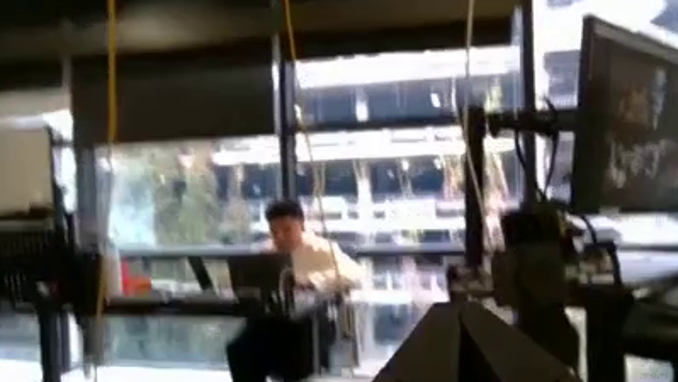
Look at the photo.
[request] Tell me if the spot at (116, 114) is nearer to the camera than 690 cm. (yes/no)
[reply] Yes.
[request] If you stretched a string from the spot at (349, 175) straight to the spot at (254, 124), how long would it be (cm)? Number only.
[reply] 63.6
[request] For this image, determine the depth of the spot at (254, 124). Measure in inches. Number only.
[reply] 129.8
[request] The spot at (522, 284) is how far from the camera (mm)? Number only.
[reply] 533
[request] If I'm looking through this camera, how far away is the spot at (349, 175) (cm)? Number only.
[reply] 316.2
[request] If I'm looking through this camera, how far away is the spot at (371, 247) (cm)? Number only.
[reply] 311.0
